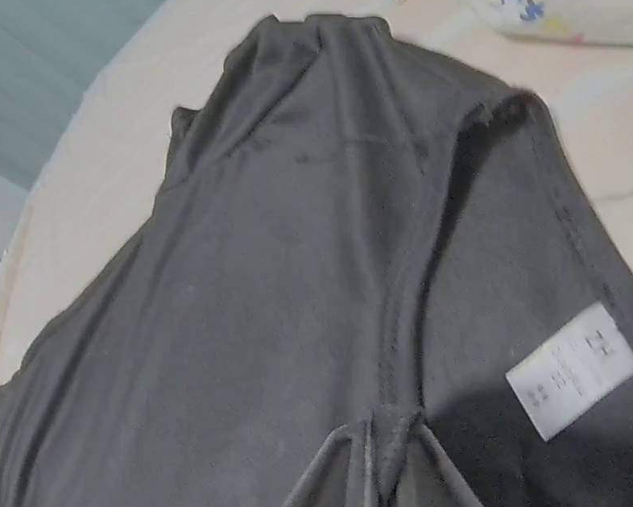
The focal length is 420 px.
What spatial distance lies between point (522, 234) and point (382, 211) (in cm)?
5.0

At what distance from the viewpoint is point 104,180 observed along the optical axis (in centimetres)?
49.5

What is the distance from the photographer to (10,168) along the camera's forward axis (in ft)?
6.986

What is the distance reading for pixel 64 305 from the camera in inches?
15.69

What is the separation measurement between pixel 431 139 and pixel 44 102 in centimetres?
224.0

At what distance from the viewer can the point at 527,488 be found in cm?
8.8

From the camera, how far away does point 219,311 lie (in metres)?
0.197

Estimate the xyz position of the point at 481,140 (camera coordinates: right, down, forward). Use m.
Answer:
(0.055, -0.037, 0.128)

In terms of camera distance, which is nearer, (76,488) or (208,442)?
(208,442)

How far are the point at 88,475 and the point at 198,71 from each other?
38.2 centimetres

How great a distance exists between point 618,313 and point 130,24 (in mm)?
1833

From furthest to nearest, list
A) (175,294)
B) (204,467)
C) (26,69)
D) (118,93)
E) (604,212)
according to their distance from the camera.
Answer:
(26,69)
(118,93)
(175,294)
(204,467)
(604,212)

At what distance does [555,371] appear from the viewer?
94 millimetres

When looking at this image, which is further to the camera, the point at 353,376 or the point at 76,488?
the point at 76,488

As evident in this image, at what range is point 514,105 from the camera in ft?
0.393

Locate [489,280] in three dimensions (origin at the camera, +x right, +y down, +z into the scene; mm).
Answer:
(50, 9, 116)

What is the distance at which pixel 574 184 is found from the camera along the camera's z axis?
0.107m

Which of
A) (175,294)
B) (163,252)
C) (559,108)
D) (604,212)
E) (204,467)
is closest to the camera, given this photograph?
(604,212)

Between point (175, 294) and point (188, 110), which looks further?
point (188, 110)

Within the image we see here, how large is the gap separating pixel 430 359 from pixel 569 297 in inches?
1.72

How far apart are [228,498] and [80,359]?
0.218 meters

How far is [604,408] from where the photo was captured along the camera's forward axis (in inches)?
3.26

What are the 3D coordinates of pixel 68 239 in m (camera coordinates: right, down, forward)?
(-0.320, -0.012, 0.502)
